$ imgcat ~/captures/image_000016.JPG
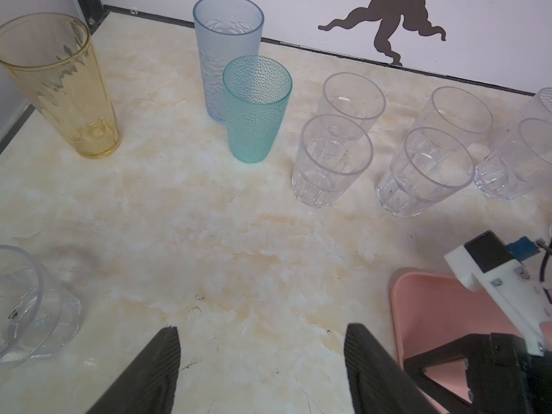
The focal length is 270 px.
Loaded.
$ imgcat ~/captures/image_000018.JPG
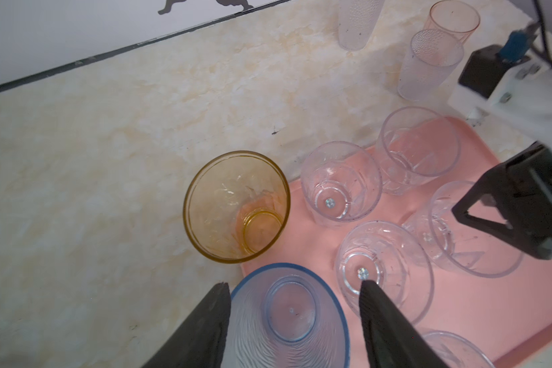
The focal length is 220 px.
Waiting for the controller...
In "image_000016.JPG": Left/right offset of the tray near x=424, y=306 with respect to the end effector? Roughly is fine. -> Right by 193 mm
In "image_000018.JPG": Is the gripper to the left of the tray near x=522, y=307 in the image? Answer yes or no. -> Yes
